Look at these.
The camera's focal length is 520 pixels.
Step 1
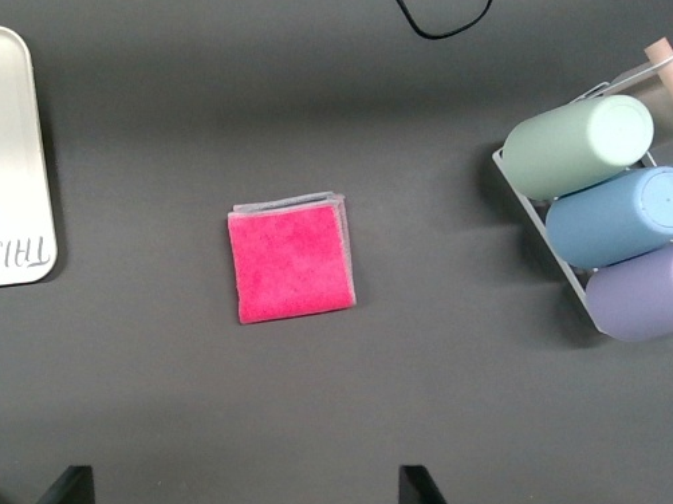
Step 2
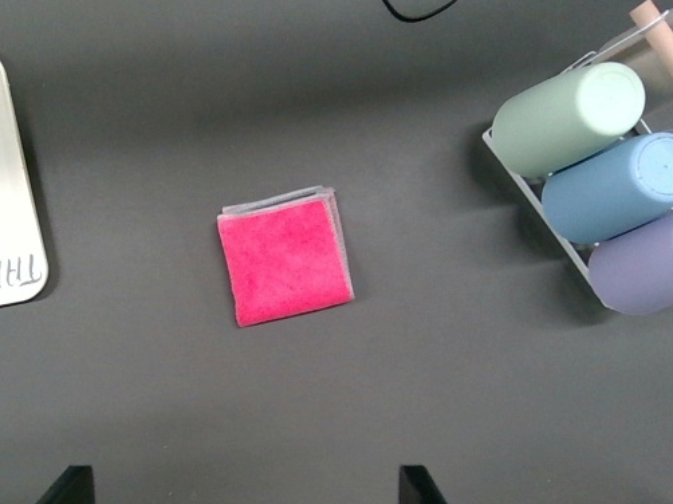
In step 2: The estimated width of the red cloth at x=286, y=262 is 0.12 meters.
